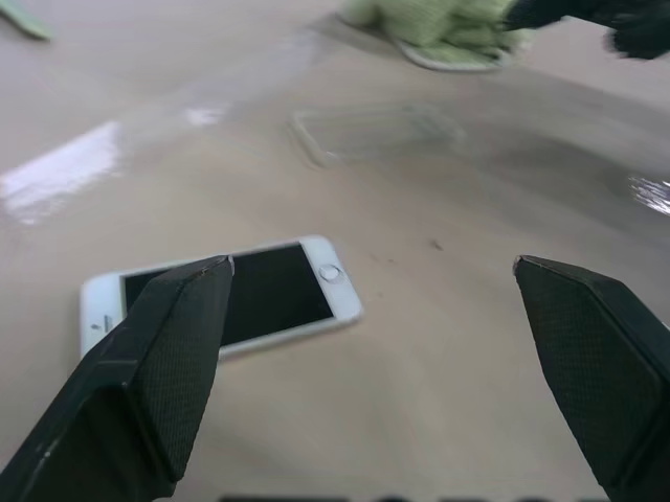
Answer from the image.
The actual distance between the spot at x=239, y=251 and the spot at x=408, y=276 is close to 8.6 cm.
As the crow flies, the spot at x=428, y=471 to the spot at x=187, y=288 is 11.8 cm.
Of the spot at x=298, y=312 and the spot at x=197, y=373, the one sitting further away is the spot at x=298, y=312.
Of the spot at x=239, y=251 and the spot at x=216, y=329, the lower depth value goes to the spot at x=216, y=329.
